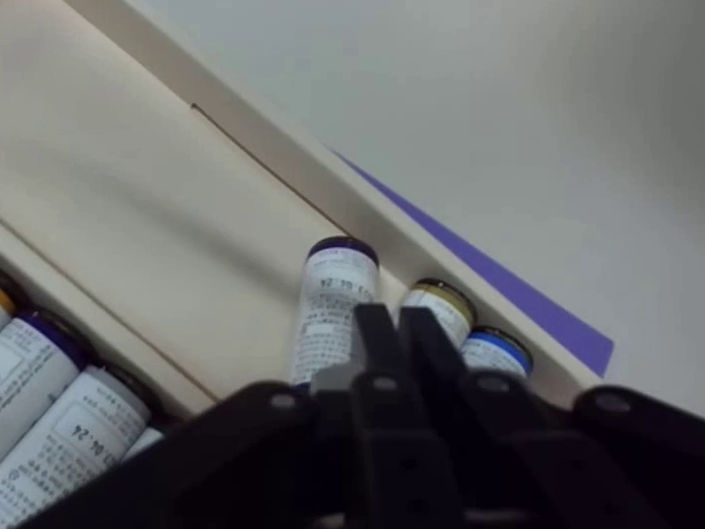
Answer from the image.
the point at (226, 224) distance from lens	9.4 in
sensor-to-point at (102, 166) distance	9.0 in
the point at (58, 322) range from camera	7.5 in
